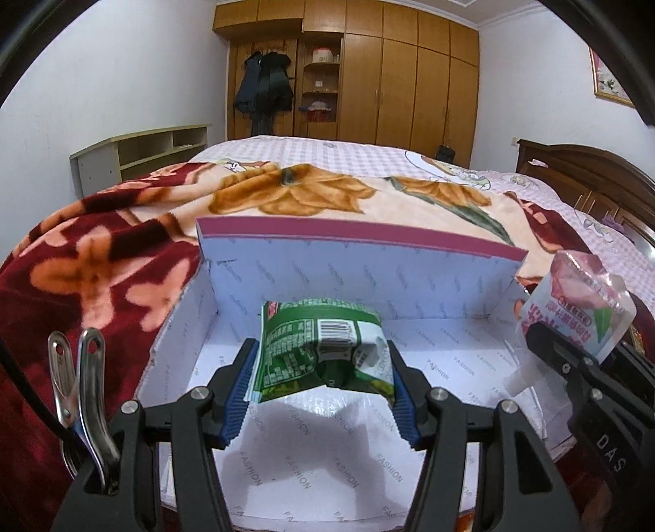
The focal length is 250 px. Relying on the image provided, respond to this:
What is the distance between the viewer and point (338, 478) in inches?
4.30

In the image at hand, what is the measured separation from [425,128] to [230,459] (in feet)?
9.82

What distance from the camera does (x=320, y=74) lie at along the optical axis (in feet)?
7.49

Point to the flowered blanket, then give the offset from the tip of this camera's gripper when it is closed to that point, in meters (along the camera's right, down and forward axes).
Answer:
(102,278), offset (-0.243, -0.035, 0.078)

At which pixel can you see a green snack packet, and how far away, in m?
(319, 352), 0.093 m

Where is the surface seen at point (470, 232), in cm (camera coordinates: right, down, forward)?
(29.2, -9.0, 40.6)

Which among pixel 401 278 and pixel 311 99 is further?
pixel 311 99

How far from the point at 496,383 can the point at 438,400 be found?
0.14m

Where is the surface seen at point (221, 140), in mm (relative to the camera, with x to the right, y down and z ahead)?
(-1212, -1778, 2694)

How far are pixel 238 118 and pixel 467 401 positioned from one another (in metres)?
3.56

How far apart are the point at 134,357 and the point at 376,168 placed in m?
0.74

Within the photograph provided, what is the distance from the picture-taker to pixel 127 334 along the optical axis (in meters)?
0.17

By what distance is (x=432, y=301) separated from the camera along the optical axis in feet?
0.68

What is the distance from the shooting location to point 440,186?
573 mm

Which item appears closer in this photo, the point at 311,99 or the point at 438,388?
the point at 438,388

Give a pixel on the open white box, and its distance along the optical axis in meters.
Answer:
(430, 287), 0.195 meters

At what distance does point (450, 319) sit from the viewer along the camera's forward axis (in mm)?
218

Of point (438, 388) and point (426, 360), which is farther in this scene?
point (426, 360)

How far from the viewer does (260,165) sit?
0.63 metres

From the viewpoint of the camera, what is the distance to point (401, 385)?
0.271 ft
